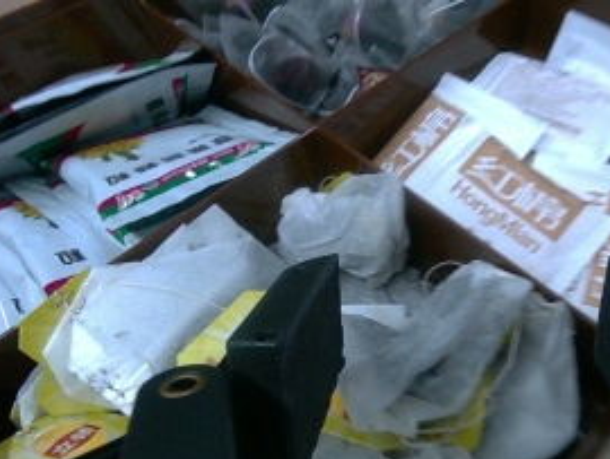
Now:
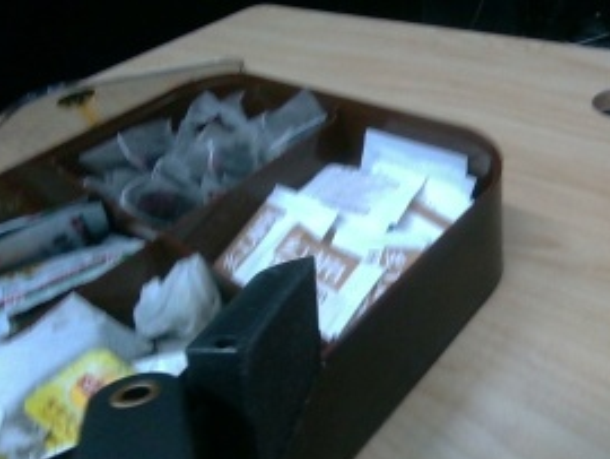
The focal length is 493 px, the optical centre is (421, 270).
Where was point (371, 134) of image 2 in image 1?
[574, 20]
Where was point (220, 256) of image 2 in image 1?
[375, 160]
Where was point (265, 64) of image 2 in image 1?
out of view
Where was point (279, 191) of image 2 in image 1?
[449, 82]
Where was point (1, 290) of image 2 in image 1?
[101, 176]
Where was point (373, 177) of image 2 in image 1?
[575, 81]
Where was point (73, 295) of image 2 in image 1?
[211, 201]
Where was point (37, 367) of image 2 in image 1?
[182, 306]
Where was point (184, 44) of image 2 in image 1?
out of view
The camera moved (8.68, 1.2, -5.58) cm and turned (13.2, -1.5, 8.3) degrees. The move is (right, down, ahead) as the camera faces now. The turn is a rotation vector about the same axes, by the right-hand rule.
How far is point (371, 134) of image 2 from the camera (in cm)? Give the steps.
In image 1: (574, 20)
Lens distortion: small
Without the rotation = (574, 20) rotated by (-13.2, 1.5, -8.3) degrees = (547, 130)
Shift in x = 547 - 371 = 176 px
Pixels from centre = 547 - 421 = 126 px
Depth = (focal length * move right - pixels from centre * move ahead) / shift = (493 * 8.68 - 126 * (-5.58)) / 176 = (4279.24 - (-703.08)) / 176 = 4982.32 / 176 = 28.3 cm
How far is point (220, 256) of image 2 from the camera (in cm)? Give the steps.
In image 1: (375, 160)
Lens distortion: small
Without the rotation = (375, 160) rotated by (-13.2, 1.5, -8.3) degrees = (382, 282)
Shift in x = 382 - 220 = 162 px
Pixels from centre = 382 - 421 = -39 px
Depth = (focal length * move right - pixels from centre * move ahead) / shift = (493 * 8.68 - (-39) * (-5.58)) / 162 = (4279.24 - 217.62) / 162 = 4061.62 / 162 = 25.1 cm
